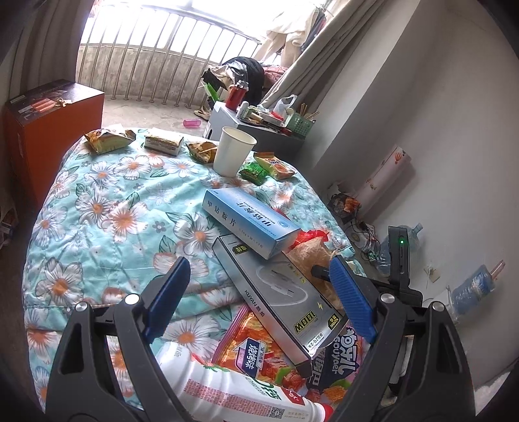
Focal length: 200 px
Measured across, the white paper cup comes to 5.9 centimeters.
Of the white paper cup and the green packet at (251, 172), the more remote from the camera is the green packet.
Of the chip bag at (247, 349) and the floral bedcover, the one nearer the lens is the chip bag.
